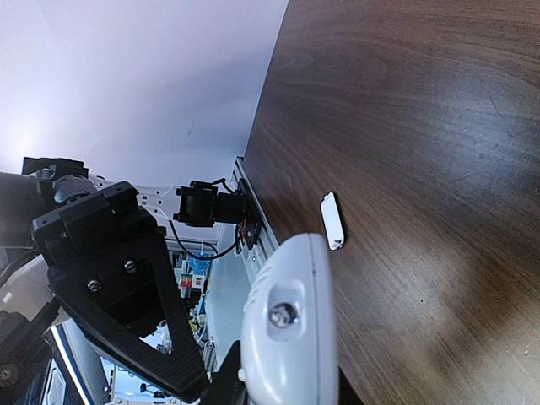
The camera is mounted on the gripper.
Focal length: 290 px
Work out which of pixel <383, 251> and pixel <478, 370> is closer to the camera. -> pixel <478, 370>
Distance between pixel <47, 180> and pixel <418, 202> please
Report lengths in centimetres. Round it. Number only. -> 30
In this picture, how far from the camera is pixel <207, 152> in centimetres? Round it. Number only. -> 73
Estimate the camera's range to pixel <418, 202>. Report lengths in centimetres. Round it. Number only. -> 19
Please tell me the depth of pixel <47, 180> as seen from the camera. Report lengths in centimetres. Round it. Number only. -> 19
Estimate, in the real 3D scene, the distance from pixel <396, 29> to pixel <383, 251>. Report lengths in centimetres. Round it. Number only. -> 21
